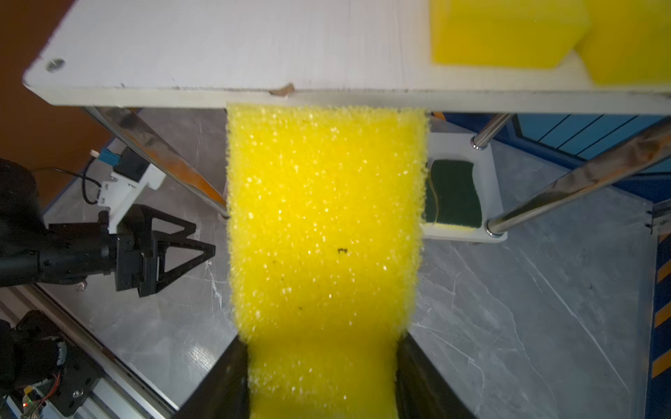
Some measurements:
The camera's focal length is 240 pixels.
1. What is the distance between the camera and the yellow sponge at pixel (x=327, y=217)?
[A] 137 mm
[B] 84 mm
B
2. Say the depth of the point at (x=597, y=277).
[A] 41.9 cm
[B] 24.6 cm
A
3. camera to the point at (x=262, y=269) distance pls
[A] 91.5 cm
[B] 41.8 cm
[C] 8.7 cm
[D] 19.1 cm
C
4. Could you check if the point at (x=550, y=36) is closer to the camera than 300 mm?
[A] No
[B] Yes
B
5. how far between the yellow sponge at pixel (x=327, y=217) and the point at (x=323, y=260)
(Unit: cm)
1.5 cm.
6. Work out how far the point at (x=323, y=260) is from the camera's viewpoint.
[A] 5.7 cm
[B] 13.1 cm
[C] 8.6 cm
C
